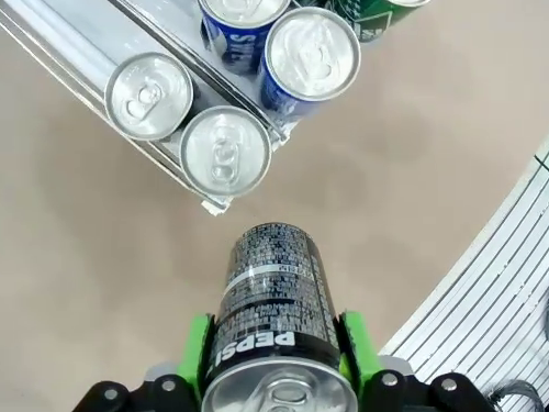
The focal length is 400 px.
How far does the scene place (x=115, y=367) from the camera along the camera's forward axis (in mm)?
365

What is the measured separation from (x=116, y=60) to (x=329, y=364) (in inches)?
12.31

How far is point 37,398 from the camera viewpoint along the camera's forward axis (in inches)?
14.26

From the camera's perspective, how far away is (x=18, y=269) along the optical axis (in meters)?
0.34

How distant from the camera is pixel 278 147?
34.8 centimetres

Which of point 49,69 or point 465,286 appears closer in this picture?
point 49,69

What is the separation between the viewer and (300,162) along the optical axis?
352mm

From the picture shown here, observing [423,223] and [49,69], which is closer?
[49,69]

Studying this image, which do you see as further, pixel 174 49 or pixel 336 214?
pixel 336 214

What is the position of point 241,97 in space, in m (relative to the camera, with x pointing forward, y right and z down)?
(0.325, -0.028, -0.092)

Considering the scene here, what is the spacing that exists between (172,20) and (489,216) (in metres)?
0.37

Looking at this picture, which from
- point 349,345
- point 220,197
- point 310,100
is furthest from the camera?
point 220,197

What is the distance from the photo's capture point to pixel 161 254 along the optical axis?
13.88 inches

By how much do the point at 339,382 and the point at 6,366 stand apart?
0.43 metres

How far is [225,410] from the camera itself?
0.351 feet

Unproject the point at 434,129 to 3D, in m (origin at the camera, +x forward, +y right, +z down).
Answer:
(0.359, 0.155, -0.075)

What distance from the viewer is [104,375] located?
0.36m

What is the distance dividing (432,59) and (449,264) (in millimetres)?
208

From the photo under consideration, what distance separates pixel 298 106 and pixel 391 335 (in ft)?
0.89

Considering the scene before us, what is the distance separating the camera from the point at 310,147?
13.82 inches

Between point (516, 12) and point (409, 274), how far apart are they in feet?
1.05

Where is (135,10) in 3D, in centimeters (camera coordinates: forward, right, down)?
(31.0, -12.5, -17.5)

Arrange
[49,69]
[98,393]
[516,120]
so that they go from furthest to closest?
[516,120]
[49,69]
[98,393]
